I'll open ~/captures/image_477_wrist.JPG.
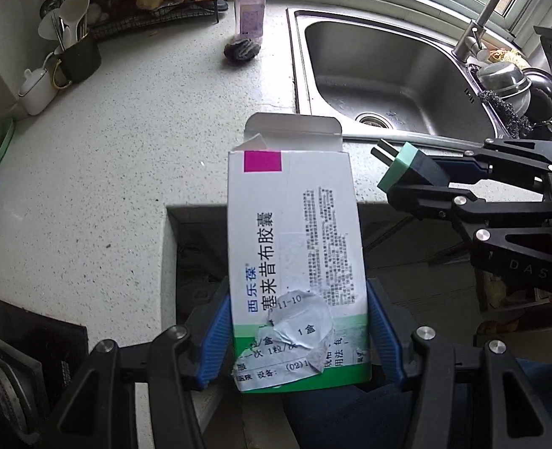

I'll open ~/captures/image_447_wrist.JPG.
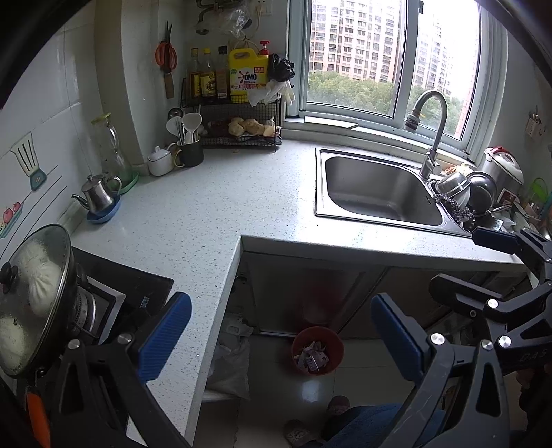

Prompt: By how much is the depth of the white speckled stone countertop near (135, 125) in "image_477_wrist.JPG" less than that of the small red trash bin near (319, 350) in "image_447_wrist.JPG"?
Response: 54.9 centimetres.

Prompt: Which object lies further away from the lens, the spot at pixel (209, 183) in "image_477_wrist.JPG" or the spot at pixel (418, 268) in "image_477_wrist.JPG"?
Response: The spot at pixel (418, 268) in "image_477_wrist.JPG".

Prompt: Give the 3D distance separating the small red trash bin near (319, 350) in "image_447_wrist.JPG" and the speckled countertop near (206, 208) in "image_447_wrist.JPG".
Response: 78.6 centimetres.

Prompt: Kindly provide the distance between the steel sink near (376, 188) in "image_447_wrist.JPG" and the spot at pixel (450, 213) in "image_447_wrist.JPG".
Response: 33.1 centimetres.

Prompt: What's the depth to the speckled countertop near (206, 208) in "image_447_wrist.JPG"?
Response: 47.9 centimetres.

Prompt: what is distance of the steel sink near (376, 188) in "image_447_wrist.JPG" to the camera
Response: 77.3 centimetres.

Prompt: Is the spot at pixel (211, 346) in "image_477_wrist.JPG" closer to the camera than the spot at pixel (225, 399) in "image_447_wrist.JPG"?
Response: Yes.

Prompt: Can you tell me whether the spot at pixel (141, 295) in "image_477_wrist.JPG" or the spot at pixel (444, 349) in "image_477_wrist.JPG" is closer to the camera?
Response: The spot at pixel (444, 349) in "image_477_wrist.JPG".

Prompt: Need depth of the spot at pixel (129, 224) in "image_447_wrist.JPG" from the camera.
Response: 43.4 centimetres.

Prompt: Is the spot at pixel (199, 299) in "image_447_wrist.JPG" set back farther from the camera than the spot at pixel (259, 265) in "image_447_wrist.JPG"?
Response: No.

